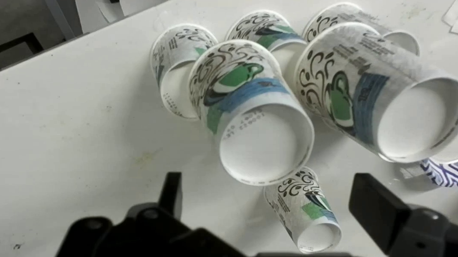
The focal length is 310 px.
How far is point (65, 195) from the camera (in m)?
0.459
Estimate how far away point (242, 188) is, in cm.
48.9
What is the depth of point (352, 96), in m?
0.214
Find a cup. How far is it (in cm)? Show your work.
Location: (254, 118)
Endpoints: (211, 134), (289, 89)
Span in the image = sqrt((289 - 211)^2 + (134 - 89)^2) = 90 px
Physical span: about 5.8 cm
Distance from the camera = focal length * physical span / span in the image = 310 * 5.8 / 90 = 20.0 cm
